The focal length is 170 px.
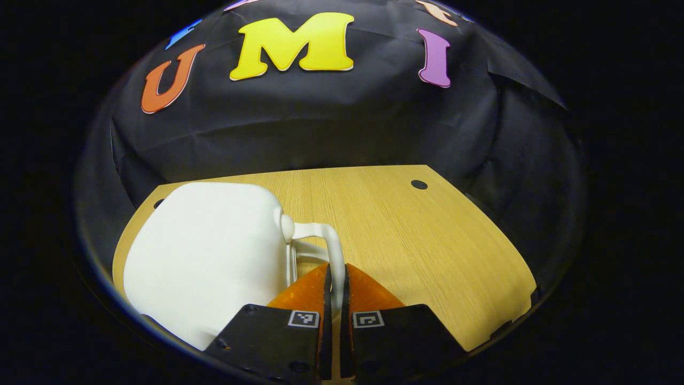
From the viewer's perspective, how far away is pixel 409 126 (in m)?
0.446

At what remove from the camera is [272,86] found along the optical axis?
0.994ft

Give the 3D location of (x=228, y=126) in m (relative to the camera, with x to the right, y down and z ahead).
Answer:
(-0.283, -0.197, 0.330)

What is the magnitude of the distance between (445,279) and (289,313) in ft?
0.886

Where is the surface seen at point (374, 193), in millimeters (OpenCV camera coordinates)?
(81, -5, 406)

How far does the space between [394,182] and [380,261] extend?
0.269 m

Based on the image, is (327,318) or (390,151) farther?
(390,151)

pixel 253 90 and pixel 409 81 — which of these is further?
pixel 409 81

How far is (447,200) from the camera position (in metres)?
0.396

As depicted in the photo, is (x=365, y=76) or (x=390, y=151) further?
(x=390, y=151)

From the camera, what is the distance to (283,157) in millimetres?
425

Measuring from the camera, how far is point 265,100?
32.1 centimetres

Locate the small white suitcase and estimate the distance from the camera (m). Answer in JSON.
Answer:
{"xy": [209, 251], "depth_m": 0.122}

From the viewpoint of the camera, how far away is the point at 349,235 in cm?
29.9

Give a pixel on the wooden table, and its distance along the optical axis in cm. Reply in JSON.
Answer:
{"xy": [427, 240], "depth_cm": 28.9}

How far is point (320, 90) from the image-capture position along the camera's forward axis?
0.340 m

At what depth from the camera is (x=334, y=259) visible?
5.33 inches

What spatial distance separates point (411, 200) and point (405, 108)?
0.974 feet

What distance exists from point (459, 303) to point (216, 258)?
0.346m
